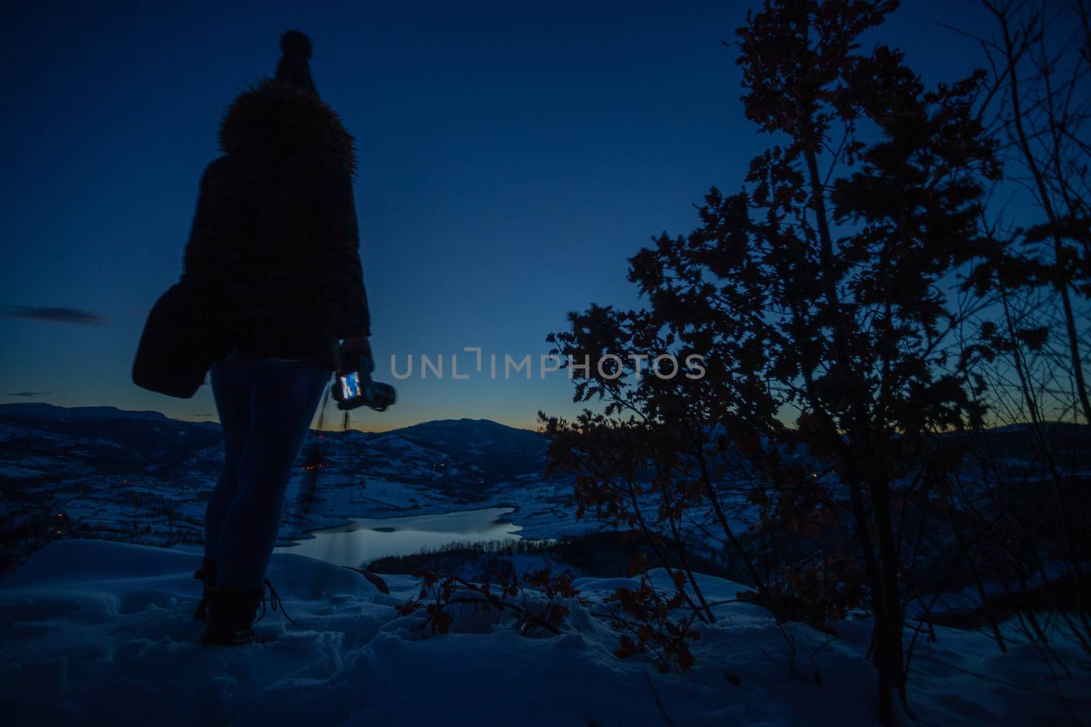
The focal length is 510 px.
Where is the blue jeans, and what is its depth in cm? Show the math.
Location: (256, 459)
Endpoints: (232, 588), (275, 359)
Apparent span = sqrt((275 - 232)^2 + (588 - 359)^2) = 233 px
Real span ≈ 63.5 cm
Distance = focal length * real span / apparent span = 510 * 63.5 / 233 = 139.0 cm
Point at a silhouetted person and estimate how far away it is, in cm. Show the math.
Location: (273, 314)
Endpoints: (238, 641), (303, 35)
Apparent span = sqrt((303 - 238)^2 + (641 - 35)^2) = 609 px
Real span ≈ 178.1 cm
Distance = focal length * real span / apparent span = 510 * 178.1 / 609 = 149.1 cm
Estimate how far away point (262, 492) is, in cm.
134.8
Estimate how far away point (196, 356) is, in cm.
145.7
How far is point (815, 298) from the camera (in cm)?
144.8
